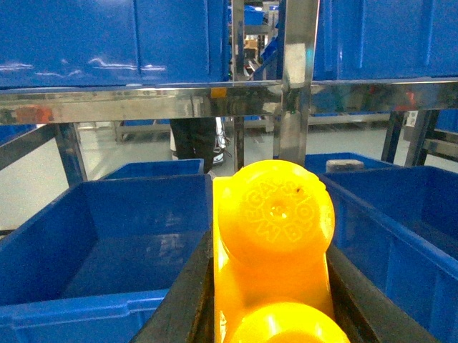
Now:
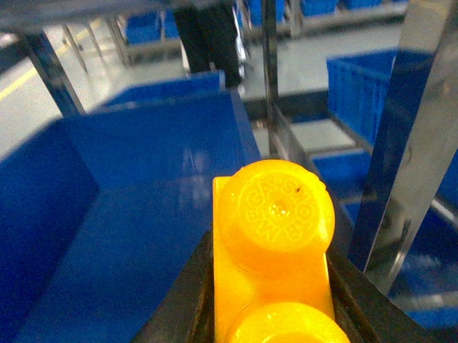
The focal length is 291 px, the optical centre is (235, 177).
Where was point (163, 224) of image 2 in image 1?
[146, 265]
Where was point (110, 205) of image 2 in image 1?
[105, 250]
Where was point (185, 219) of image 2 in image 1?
[163, 262]
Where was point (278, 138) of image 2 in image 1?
hidden
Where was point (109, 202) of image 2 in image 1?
[104, 248]
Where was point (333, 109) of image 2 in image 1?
hidden
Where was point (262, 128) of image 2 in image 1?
hidden
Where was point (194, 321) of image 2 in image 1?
on the gripper
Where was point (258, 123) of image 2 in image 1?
hidden
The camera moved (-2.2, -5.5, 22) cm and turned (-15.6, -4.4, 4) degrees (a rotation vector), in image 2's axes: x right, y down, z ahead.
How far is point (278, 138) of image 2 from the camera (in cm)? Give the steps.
Same point in image 1: hidden, so can't triangulate
Estimated depth ≈ 90.8 cm
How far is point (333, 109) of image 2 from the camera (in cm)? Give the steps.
Same point in image 1: hidden, so can't triangulate
Estimated depth ≈ 91.4 cm
